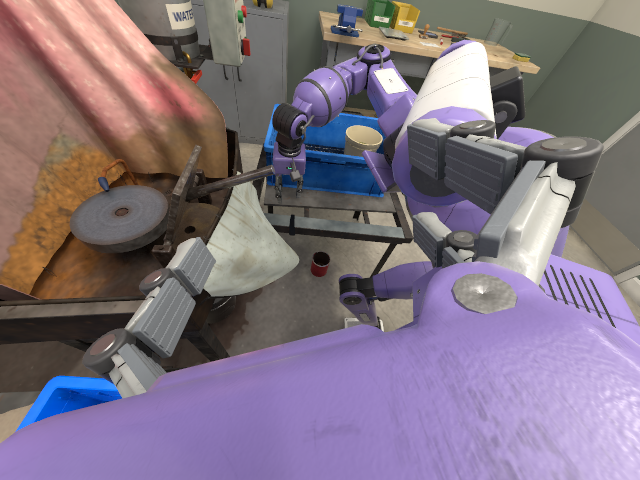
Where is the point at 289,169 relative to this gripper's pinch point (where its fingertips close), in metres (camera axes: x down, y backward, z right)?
(-0.188, -0.530, -0.078)

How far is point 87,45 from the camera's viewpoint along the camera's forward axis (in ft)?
1.685

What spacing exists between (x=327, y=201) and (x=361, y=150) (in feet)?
0.921

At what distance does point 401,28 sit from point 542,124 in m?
1.692

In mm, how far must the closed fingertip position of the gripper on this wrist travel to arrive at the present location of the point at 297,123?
503

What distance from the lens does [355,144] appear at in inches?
41.84

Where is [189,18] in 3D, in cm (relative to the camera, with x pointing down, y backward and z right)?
(-61.9, -66.7, -36.4)

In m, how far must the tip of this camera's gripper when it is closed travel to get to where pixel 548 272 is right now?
0.273

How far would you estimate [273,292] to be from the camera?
1.307m

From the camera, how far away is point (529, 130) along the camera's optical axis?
0.340 metres

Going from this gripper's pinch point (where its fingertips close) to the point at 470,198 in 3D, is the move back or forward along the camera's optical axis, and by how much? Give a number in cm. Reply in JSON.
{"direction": "back", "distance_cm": 6.0}

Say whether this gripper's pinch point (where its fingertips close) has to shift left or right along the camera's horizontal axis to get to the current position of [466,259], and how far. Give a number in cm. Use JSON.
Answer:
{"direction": "right", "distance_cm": 7.6}

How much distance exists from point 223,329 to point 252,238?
796mm

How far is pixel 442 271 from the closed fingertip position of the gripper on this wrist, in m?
0.112

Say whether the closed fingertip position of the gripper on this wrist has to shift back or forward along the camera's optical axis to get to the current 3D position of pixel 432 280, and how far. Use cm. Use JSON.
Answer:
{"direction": "back", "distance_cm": 10.8}

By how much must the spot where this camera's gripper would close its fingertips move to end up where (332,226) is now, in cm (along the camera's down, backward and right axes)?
(-4.2, -81.5, 5.9)

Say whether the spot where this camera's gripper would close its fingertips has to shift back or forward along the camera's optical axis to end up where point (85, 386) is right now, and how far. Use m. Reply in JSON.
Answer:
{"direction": "forward", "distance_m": 0.254}

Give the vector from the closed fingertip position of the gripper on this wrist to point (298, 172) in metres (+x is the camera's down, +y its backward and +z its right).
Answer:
(-0.169, -0.495, -0.049)

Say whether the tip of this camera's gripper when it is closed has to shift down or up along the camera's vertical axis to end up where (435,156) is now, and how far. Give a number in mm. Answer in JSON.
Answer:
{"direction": "up", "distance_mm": 24}

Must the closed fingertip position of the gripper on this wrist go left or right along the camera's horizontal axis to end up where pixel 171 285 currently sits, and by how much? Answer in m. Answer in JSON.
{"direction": "left", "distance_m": 0.061}
